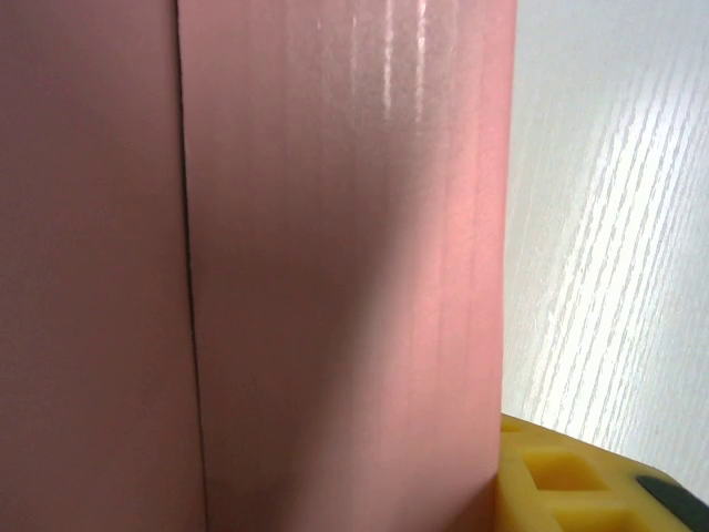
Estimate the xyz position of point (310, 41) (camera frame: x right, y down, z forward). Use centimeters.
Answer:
(-0.5, -2.6, 5.1)

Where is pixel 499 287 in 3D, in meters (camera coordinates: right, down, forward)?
(0.021, 0.003, 0.060)

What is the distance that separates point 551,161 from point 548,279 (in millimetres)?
48

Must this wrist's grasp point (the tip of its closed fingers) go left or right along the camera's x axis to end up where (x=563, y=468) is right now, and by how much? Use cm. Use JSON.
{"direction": "right", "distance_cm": 3.1}

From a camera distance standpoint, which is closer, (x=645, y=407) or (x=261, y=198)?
(x=261, y=198)

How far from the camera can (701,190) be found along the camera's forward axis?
16.7cm

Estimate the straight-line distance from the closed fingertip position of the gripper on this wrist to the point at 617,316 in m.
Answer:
0.131

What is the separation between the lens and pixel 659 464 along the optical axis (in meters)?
0.170

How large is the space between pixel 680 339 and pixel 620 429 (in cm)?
4.2

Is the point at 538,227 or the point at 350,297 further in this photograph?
the point at 538,227

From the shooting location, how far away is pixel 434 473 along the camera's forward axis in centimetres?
6.0

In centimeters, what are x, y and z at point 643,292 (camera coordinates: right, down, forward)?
(11.6, 1.0, 17.0)

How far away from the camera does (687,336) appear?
168 mm

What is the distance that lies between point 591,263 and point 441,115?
147 millimetres

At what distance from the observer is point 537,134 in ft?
0.571

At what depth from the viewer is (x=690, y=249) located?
0.167 m

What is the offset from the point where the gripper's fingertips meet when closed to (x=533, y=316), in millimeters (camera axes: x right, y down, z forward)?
(72, -14, 83)

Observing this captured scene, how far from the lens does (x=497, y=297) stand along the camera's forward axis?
60mm

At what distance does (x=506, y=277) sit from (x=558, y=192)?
1.57 inches

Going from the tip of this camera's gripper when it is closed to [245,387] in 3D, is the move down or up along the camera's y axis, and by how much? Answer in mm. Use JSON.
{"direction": "up", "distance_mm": 18}

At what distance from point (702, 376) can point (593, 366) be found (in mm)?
40

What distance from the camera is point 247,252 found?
0.183ft

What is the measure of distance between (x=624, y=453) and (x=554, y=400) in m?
0.034

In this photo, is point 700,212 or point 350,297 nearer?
point 350,297

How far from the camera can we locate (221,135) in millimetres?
54
